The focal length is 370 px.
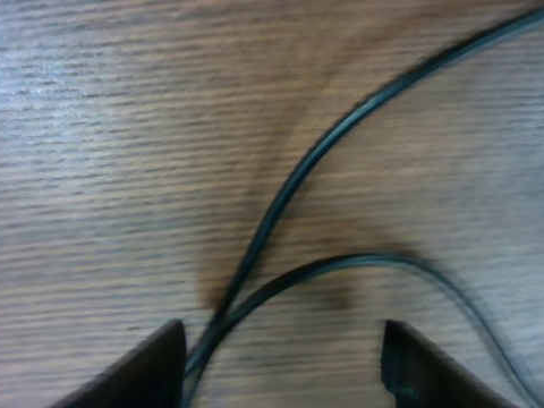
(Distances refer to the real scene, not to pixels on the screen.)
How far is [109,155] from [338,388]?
0.10 m

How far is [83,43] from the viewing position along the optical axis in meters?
0.09

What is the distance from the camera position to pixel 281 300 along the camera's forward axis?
107 mm

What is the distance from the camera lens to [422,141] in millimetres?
93

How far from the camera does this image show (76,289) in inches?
4.21

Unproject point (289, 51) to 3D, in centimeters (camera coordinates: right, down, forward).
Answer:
(0.4, -3.6, 8.7)

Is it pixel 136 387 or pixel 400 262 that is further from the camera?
pixel 400 262

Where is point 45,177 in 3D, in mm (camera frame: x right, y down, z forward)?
(-58, -7, 97)

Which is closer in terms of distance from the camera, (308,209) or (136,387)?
(136,387)

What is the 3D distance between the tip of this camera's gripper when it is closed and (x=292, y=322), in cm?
1.4

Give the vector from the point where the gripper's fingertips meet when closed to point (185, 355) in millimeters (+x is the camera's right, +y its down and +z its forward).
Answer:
(-27, 4, 1)

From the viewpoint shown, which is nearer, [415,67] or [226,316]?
[415,67]

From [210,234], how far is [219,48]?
0.155ft

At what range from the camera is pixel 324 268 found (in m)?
0.10

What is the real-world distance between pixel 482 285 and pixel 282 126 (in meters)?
0.07

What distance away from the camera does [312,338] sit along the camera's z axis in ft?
0.36

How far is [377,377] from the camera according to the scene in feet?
0.38

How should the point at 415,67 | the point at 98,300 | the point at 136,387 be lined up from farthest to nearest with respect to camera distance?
the point at 98,300
the point at 415,67
the point at 136,387

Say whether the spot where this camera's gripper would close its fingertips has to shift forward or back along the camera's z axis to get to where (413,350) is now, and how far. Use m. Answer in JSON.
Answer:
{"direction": "back", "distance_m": 0.020}

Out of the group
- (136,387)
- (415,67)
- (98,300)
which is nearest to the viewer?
(136,387)

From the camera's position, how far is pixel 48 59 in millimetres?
89

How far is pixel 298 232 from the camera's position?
0.330ft

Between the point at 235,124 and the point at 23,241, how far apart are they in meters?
0.07

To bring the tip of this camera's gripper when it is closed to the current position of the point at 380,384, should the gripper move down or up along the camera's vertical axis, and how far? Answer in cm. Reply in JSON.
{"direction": "down", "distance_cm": 2.3}

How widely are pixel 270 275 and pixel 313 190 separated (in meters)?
0.03

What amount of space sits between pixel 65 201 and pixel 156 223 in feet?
0.08

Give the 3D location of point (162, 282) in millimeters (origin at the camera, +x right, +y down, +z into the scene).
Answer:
(-31, 22, 106)
